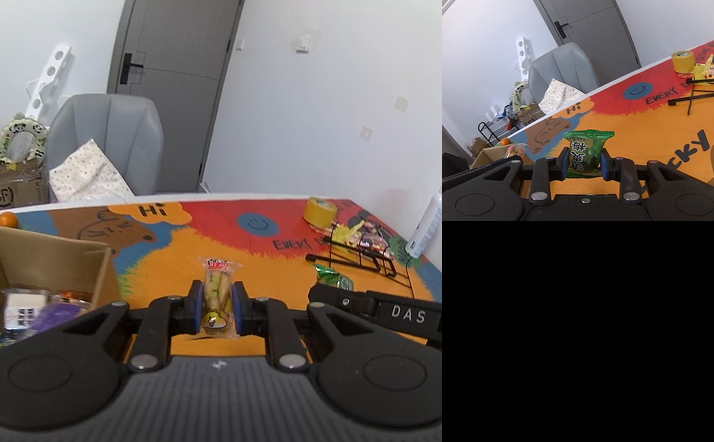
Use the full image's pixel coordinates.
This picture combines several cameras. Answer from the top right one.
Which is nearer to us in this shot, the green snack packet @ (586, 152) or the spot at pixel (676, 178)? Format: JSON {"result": "spot at pixel (676, 178)"}
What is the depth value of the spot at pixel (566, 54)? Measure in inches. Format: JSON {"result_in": 40.6}
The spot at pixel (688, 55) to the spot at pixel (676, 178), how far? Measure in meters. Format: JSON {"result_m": 0.465}
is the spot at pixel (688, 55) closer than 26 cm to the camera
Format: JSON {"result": false}
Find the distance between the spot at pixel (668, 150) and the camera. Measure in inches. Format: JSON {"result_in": 9.6}
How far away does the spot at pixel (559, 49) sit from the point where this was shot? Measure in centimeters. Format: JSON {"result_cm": 107.0}
